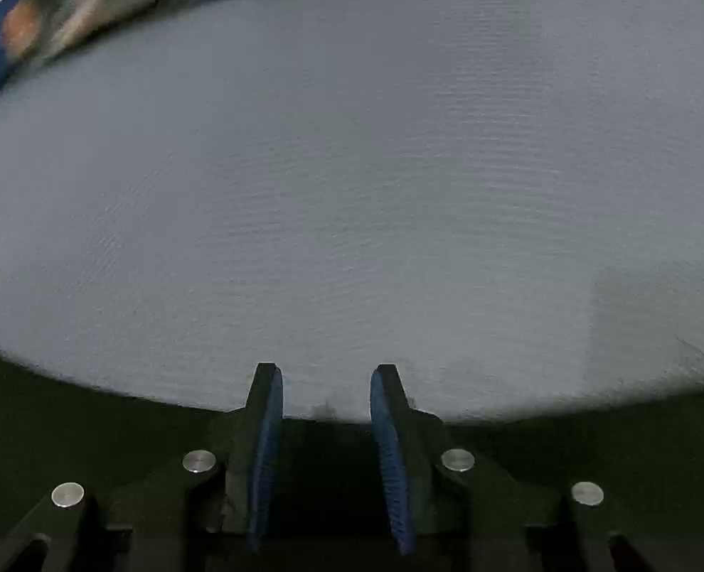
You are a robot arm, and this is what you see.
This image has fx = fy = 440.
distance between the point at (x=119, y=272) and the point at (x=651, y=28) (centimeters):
38.3
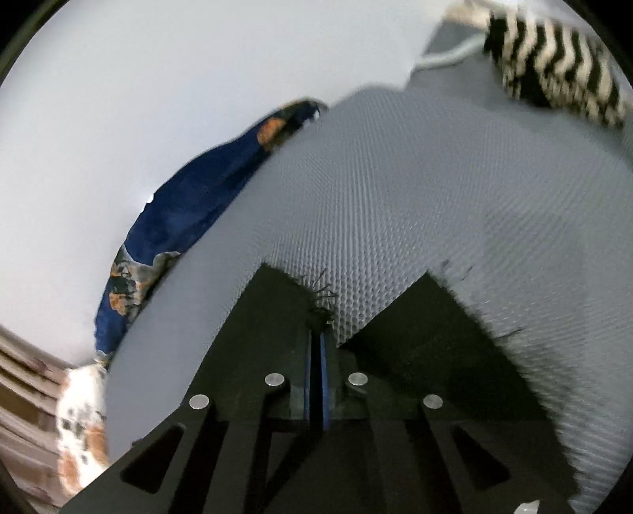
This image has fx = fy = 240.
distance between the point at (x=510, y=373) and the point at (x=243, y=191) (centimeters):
42.2
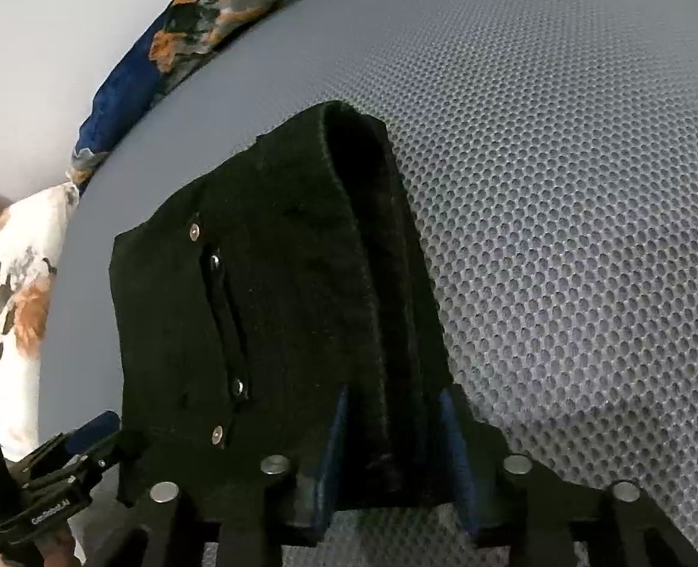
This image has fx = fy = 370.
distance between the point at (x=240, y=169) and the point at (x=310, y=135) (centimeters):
4.5
